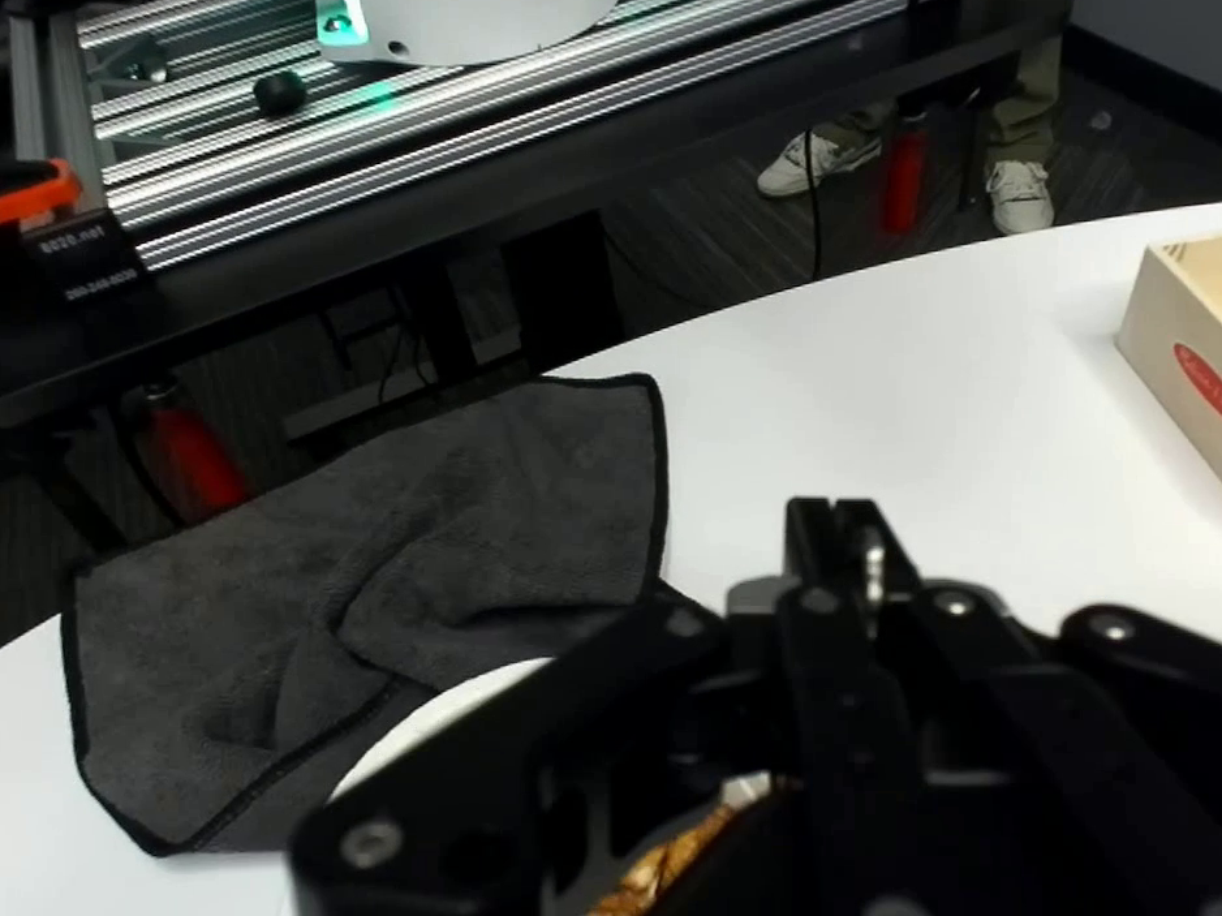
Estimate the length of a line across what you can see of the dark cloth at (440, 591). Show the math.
Physical size ≈ 25.9 cm
Edge pixels: (76, 756), (665, 490)
Size in pixels = √((665 − 76)² + (756 − 490)²) = 646 px
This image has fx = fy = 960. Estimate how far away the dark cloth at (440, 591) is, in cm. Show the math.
Depth = focal length × physical size ÷ size in pixels = 960 × 25.9 ÷ 646 = 38.5 cm
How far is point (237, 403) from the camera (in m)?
1.760
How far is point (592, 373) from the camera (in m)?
0.504
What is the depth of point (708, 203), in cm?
202.1
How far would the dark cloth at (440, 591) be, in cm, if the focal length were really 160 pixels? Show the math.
Depth = focal length × physical size ÷ size in pixels = 160 × 25.9 ÷ 646 = 6.4 cm
